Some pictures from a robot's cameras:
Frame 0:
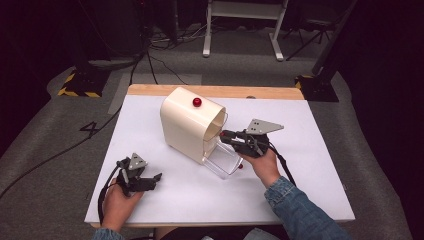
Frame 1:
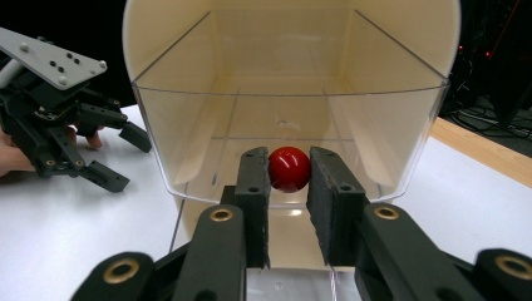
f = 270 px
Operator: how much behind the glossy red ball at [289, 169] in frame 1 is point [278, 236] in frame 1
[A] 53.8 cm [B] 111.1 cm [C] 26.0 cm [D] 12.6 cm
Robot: D
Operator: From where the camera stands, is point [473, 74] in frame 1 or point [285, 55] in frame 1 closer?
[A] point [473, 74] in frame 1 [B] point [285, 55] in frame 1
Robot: B
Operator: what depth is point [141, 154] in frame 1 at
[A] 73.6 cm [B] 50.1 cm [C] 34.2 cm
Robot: C
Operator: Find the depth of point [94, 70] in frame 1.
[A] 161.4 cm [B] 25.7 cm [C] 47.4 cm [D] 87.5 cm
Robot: B
